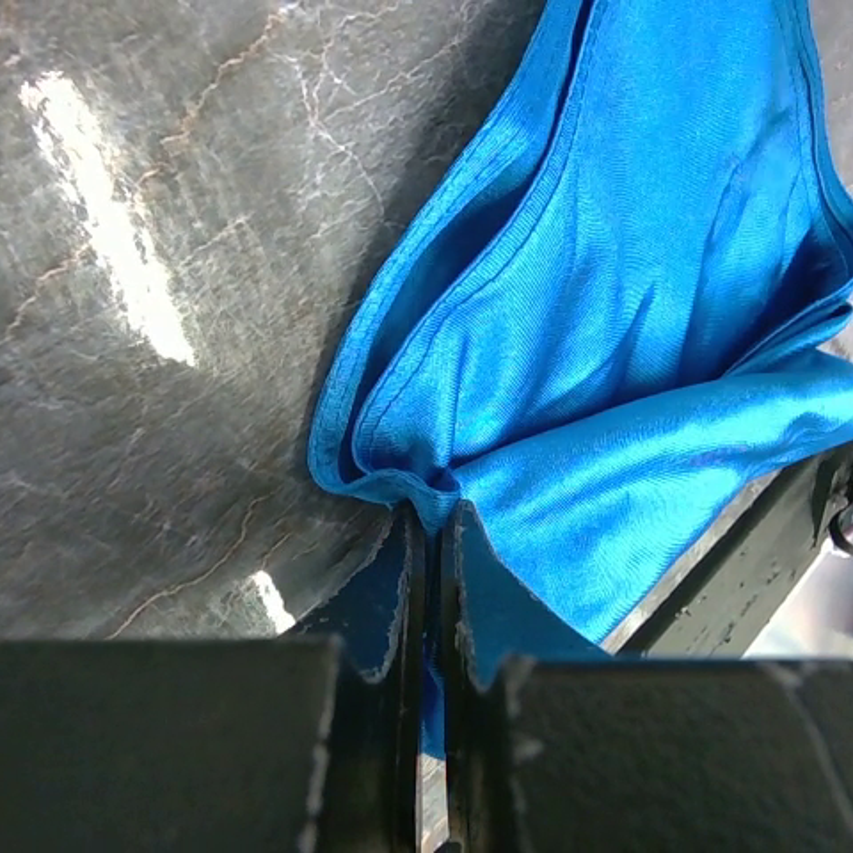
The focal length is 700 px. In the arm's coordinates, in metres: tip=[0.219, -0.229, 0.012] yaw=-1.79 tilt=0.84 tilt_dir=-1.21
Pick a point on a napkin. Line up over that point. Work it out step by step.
Napkin: pixel (629, 318)
Spot straight below the gripper: (412, 501)
Gap right in the picture ≈ 0.078 m
Gap up in the picture ≈ 0.024 m
Picture right, in the arm's axes = (cos(yaw), sin(yaw)) = (cos(-1.79), sin(-1.79)) = (-0.217, -0.976)
Picture up, in the arm's axes = (-sin(yaw), cos(yaw)) = (0.976, -0.217)
Move = gap right × picture right + gap up × picture up = 0.078 × (-0.217, -0.976) + 0.024 × (0.976, -0.217) = (0.006, -0.081) m
New position = tip + move = (0.219, -0.229) + (0.006, -0.081) = (0.225, -0.310) m
Length of the move = √(0.006² + (-0.081)²) = 0.081 m
Already lined up (within 0.02 m)? 0.081 ≥ 0.02, so no
